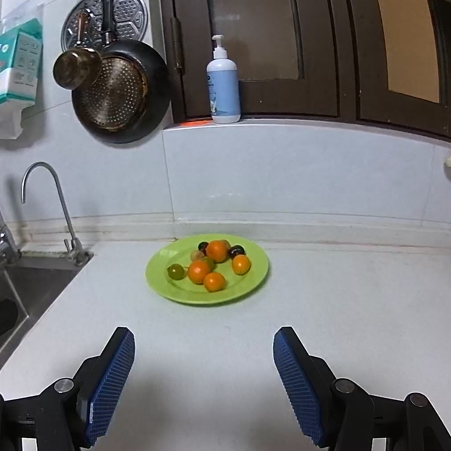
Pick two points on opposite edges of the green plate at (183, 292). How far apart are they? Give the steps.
Actual span ≈ 21.7 cm
Edge pixels: (146, 269), (268, 269)
Span in the image = 268 − 146 = 122 px
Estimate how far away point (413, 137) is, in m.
0.407
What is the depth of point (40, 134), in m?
0.543
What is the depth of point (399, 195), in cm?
46.7
